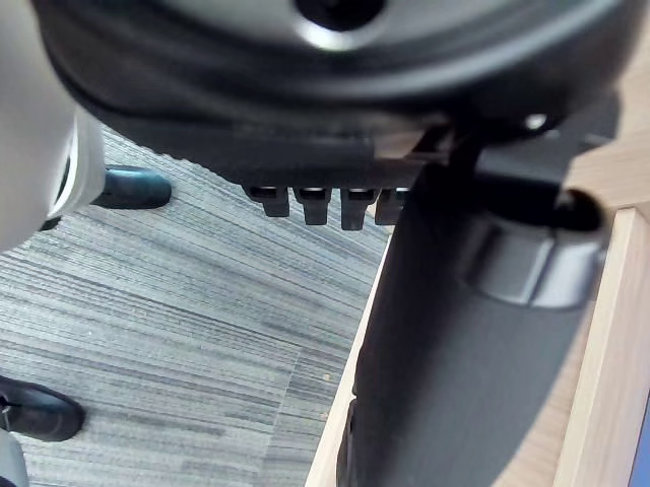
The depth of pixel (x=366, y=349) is 6.2 centimetres.
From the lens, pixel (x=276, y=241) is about 60.5 centimetres away.
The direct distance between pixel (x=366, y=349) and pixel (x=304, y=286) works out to 57.6 centimetres.
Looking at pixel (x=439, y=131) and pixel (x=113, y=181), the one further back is pixel (x=113, y=181).
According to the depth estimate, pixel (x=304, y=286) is 63.1 centimetres from the camera.
